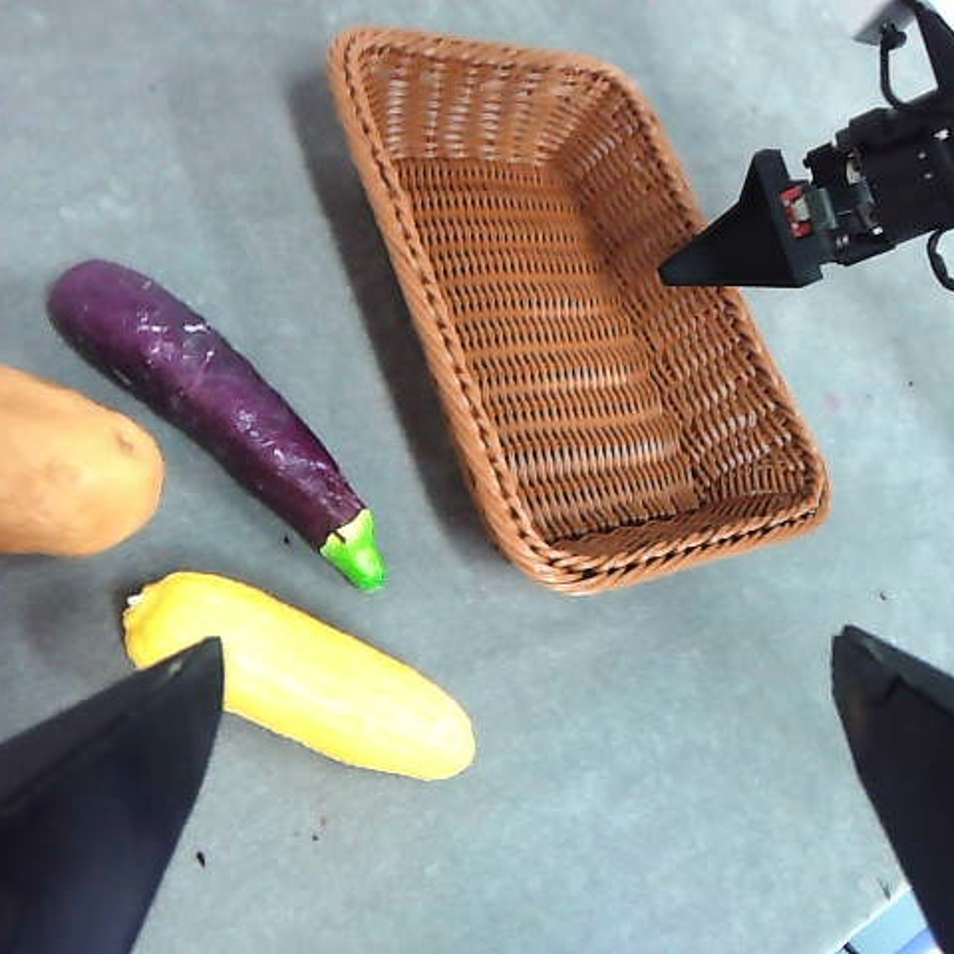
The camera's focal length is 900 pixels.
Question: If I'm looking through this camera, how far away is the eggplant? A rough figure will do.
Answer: That's 346 mm.

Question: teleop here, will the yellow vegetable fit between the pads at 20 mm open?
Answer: Nope.

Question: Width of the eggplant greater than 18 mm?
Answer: Yep.

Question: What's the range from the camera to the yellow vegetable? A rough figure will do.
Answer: I'd estimate 309 mm.

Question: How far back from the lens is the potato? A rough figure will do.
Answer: It's 285 mm away.

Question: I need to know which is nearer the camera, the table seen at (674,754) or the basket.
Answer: Going with the table.

